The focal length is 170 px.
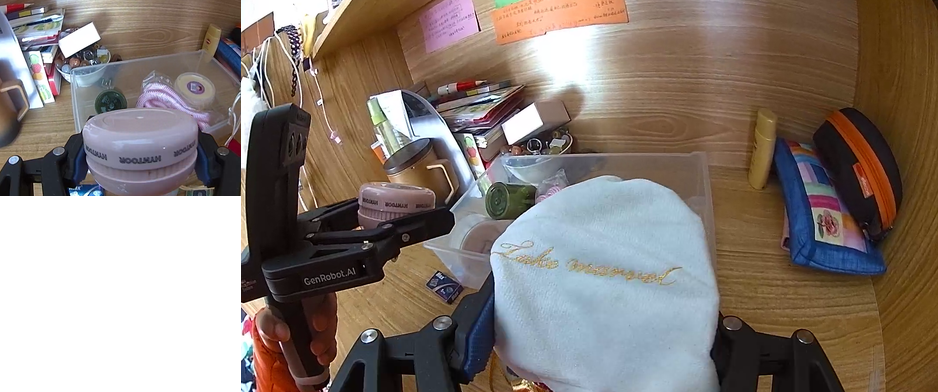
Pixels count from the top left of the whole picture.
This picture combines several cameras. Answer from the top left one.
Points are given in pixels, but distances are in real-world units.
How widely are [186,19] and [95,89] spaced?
10.60 inches

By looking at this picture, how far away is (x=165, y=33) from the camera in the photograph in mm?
359

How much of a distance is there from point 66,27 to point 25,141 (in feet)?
0.757

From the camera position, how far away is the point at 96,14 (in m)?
0.300

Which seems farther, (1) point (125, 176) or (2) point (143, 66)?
(2) point (143, 66)

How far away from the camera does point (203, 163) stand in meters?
0.070

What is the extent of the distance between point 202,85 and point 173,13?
19.7 cm

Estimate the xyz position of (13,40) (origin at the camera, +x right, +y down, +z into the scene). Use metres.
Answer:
(-0.145, -0.069, 0.175)

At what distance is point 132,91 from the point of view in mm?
308

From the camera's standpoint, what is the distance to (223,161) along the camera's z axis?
64mm

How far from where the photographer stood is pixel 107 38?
341 millimetres

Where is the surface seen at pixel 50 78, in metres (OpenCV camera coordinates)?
(-0.119, -0.030, 0.260)

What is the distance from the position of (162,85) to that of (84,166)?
16.2 cm

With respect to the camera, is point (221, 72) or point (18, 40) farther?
point (221, 72)

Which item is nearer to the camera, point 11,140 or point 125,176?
point 125,176

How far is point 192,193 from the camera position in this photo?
171 mm

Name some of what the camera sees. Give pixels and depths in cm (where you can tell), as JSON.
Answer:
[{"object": "pink rope", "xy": [160, 97]}, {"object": "clear plastic bin", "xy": [218, 70]}, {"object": "green reel", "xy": [111, 102], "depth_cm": 20.5}, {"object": "round pink case", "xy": [140, 145], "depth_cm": 5.9}, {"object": "tape roll", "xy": [194, 88], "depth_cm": 22.6}]

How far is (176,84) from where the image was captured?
0.755 feet
